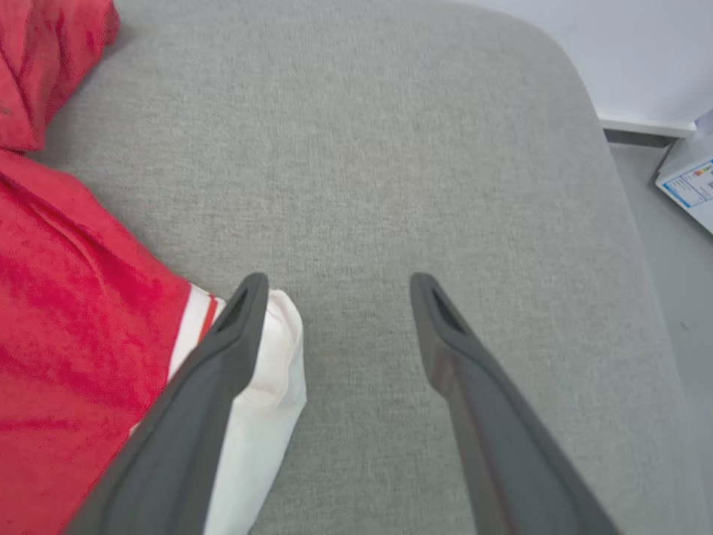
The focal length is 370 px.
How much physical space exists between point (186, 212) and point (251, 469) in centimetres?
12.9

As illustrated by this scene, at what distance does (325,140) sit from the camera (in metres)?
0.22

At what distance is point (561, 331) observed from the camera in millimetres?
213

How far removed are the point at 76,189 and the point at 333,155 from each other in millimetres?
135

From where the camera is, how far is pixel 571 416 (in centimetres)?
20.0

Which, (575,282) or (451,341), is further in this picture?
(575,282)

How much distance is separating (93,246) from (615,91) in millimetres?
780

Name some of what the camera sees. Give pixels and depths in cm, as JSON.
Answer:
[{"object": "blue-edged label", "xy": [703, 181], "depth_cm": 64.7}]

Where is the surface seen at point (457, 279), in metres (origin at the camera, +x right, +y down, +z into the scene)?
(0.057, 0.007, 0.210)

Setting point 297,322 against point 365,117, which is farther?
point 365,117

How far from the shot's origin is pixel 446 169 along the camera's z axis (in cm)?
23.6

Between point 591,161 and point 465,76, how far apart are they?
113 millimetres

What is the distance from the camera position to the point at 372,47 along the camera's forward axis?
0.867 feet

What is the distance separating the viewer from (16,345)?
148mm

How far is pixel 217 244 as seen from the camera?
18.5cm

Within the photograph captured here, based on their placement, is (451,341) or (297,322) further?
(297,322)

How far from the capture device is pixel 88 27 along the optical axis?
0.20m

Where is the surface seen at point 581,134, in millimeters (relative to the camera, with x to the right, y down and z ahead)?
(172, -102, 283)
